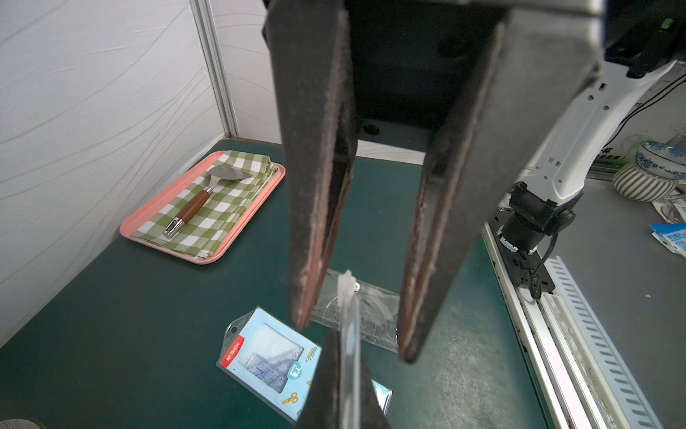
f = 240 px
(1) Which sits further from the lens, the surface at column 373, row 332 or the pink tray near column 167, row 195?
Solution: the pink tray near column 167, row 195
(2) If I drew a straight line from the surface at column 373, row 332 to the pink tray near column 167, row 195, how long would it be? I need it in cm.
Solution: ~49.9 cm
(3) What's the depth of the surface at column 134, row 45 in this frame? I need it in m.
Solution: ~0.461 m
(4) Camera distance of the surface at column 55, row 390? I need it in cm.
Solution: ~29.5 cm
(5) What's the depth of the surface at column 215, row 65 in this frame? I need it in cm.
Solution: ~66.7 cm
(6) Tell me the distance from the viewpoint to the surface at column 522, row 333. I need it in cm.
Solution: ~37.3 cm
